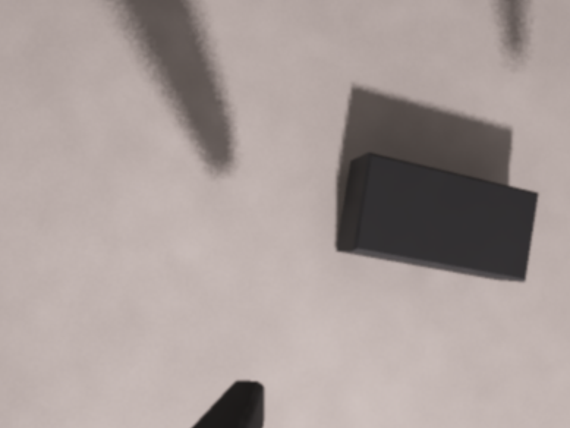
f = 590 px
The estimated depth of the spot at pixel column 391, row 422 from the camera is 0.172 m.
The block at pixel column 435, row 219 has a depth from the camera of 0.161 m.
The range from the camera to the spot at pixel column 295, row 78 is 0.173 m.
